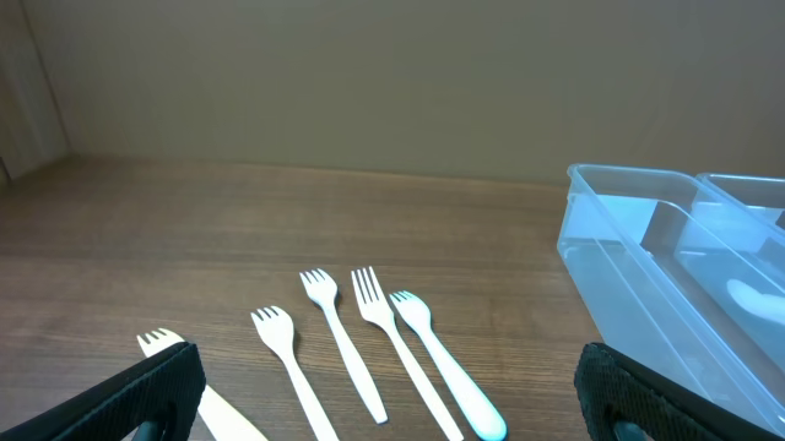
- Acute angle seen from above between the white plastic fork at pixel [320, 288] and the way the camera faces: 30°
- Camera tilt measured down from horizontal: 30°
